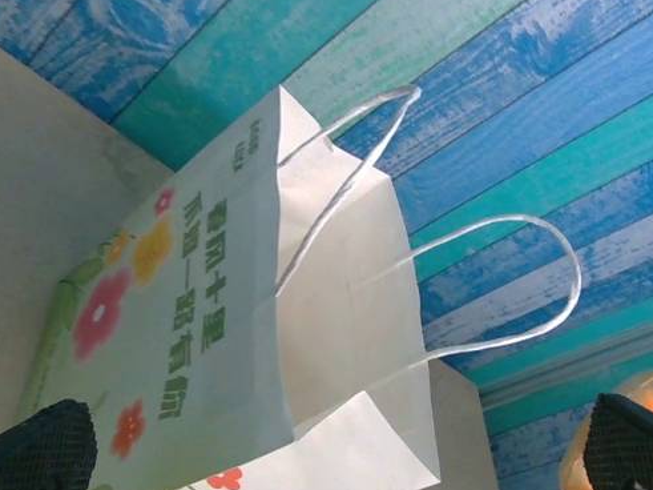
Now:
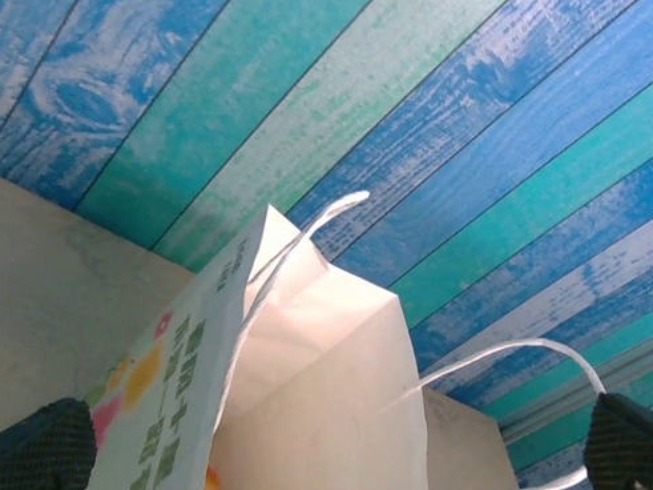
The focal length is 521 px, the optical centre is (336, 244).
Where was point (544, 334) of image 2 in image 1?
[537, 310]
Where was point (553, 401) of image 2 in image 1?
[534, 375]
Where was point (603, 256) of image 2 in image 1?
[606, 241]
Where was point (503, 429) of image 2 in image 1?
[482, 395]
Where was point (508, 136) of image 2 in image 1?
[538, 109]
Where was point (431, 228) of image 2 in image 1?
[449, 190]
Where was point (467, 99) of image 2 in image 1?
[505, 67]
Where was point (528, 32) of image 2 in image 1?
[576, 8]
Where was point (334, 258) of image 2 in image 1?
hidden
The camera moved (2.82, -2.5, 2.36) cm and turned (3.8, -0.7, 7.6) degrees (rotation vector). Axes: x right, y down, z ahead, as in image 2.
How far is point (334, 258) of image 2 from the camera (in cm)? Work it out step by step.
Same point in image 1: hidden, so can't triangulate
Estimated depth: about 66.6 cm
